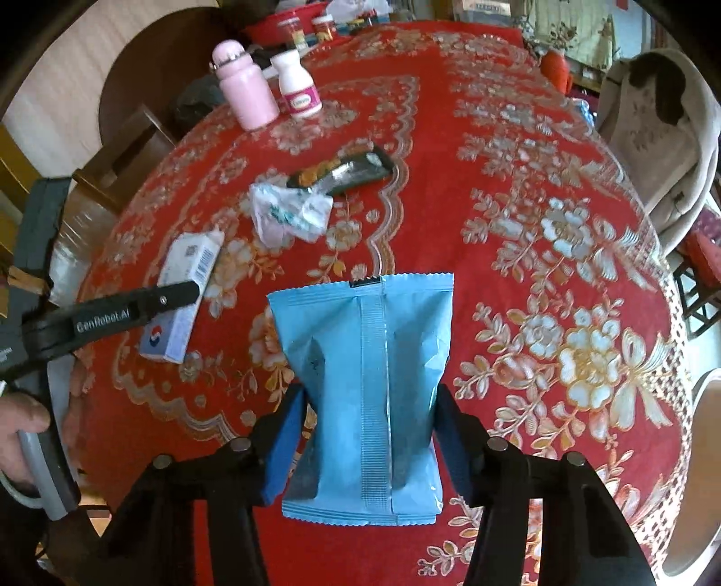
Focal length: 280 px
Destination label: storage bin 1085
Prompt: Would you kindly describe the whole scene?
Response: A long table with a red floral covering fills most of the view, and a shiny light blue packet sits between two black gripper fingers in front. Further along the table are a small white and blue box, a crumpled clear packet, a dark packet, a pink bottle and a white bottle with a pink label. A hand and part of a black device show at the left, with chairs at the sides.

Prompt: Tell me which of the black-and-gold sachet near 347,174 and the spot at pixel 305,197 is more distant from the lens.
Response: the black-and-gold sachet near 347,174

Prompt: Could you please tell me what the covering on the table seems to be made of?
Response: Woven fabric

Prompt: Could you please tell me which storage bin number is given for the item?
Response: Bin 1085

